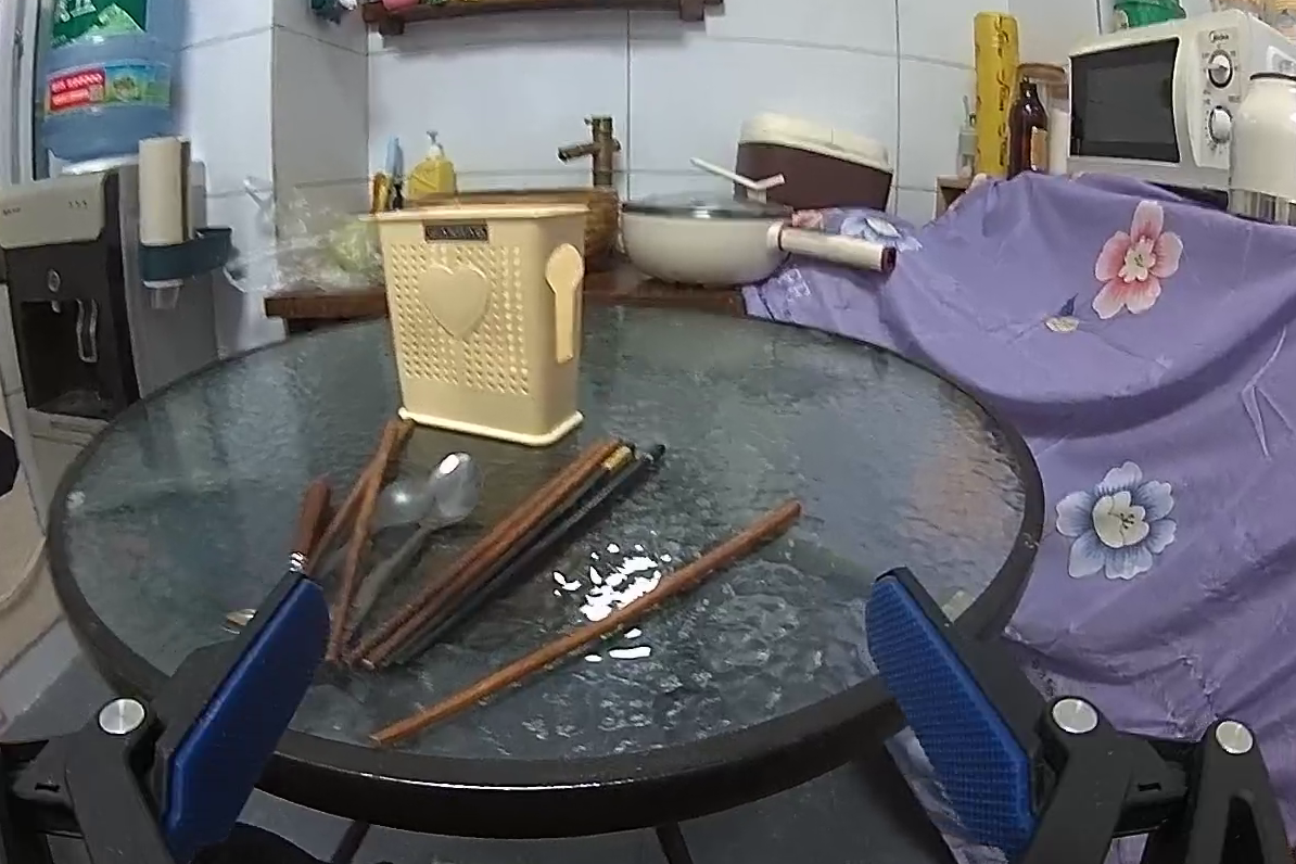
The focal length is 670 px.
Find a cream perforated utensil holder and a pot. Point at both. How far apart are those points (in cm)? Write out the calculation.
Cream perforated utensil holder: at (481, 284), depth ≈ 43.2 cm
Pot: at (680, 240), depth ≈ 98.0 cm
Difference in the image plane ≈ 25.2 cm
Depth difference = 98.0 − 43.2 = 54.8 cm
Distance = √(difference in the image plane² + depth difference²) = √(25.2² + 54.8²) = 60.3 cm
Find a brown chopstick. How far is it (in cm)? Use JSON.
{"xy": [481, 559], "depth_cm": 31.0}
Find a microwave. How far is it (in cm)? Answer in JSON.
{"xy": [1120, 117], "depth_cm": 74.0}
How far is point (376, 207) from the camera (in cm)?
138.8
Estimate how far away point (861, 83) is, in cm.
126.3
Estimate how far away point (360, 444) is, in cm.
45.7
